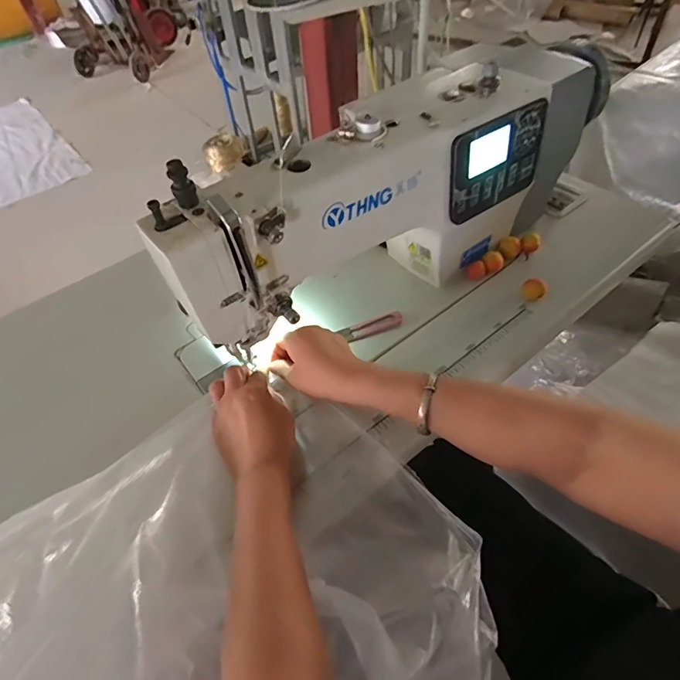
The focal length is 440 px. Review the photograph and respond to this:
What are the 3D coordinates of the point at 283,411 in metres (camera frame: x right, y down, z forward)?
(-0.059, 0.074, 0.458)

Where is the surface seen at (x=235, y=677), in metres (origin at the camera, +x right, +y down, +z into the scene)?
(-0.064, 0.205, 0.269)

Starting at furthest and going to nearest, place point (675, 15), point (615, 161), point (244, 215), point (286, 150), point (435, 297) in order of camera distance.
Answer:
1. point (675, 15)
2. point (615, 161)
3. point (435, 297)
4. point (286, 150)
5. point (244, 215)

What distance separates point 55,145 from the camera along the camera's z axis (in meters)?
2.325

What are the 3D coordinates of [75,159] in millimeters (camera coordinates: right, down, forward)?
(-1326, -904, 2217)

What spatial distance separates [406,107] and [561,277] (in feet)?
1.211

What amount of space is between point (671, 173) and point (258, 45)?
4.637ft

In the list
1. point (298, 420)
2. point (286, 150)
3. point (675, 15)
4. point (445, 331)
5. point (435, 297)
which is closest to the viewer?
point (286, 150)

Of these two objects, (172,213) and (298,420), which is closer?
(172,213)

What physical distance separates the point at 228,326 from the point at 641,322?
3.522 feet

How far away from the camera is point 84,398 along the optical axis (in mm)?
580

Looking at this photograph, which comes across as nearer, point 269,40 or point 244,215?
point 244,215

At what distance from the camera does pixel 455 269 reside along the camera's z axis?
0.593 metres

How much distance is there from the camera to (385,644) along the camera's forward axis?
350mm

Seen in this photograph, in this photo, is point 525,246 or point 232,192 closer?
point 232,192

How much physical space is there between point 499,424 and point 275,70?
5.389 ft

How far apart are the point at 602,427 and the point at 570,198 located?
483mm

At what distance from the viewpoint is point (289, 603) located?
318mm

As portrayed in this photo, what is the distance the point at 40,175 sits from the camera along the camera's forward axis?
7.079 feet

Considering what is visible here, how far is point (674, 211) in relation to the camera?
1.286m

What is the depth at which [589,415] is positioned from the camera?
0.352 metres

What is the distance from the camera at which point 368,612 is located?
364mm

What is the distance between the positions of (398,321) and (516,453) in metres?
0.229
